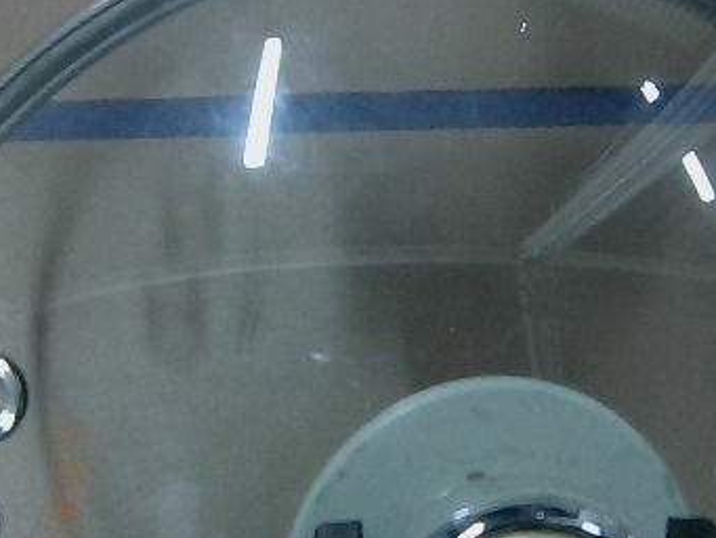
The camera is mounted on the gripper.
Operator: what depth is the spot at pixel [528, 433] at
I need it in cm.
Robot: That's 16.3 centimeters.
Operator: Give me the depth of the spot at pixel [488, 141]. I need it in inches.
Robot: Approximately 9.8 inches.
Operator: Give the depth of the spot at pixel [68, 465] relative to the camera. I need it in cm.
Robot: 25.7 centimeters.
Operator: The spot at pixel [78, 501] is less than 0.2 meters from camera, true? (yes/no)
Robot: No.
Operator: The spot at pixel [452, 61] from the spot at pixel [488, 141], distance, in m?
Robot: They're about 0.023 meters apart.
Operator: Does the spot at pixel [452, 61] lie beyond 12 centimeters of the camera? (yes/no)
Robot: Yes.
